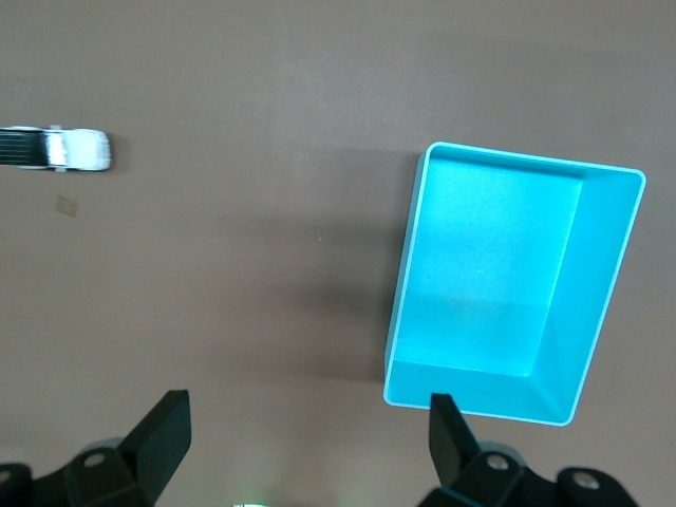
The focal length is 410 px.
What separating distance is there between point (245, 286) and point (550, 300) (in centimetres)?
43.1

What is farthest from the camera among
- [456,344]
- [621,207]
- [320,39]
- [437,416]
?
[456,344]

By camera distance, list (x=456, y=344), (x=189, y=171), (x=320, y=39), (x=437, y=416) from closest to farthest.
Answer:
(x=437, y=416)
(x=320, y=39)
(x=189, y=171)
(x=456, y=344)

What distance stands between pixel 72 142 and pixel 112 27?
15.1 cm

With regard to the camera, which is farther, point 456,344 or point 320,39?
point 456,344

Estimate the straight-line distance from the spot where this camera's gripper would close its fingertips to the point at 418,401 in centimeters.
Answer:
38.4

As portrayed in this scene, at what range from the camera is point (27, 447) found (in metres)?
0.654

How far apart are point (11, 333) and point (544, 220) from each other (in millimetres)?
787

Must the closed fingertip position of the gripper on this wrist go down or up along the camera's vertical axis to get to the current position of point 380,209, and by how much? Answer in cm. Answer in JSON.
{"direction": "up", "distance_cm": 12.1}

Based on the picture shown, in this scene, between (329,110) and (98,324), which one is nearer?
(329,110)

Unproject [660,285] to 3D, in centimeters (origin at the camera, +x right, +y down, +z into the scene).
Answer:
(44.7, 4.3, 56.6)

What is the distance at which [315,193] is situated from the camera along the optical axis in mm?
546

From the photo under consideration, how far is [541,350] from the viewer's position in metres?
0.585

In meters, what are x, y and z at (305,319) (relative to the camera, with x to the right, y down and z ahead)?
(-0.050, 0.093, 0.590)

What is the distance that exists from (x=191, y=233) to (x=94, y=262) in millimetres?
151

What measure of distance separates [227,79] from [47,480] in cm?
50.1

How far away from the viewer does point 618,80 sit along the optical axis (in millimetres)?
504

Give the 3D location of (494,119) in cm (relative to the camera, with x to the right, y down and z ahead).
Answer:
(19.6, -17.2, 51.8)

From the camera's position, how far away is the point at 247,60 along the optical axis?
50.8 centimetres

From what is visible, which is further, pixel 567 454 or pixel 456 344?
pixel 567 454

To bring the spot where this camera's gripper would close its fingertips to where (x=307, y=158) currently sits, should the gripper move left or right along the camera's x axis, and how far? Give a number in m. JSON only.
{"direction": "left", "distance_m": 0.032}

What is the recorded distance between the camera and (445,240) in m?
0.556

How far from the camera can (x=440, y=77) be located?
508 mm

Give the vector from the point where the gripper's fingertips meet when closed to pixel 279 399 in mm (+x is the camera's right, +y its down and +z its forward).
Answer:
(-83, 161, 459)

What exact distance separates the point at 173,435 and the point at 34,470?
2.465 feet

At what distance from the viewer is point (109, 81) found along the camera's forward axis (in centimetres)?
51.9

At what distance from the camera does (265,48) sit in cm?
50.4
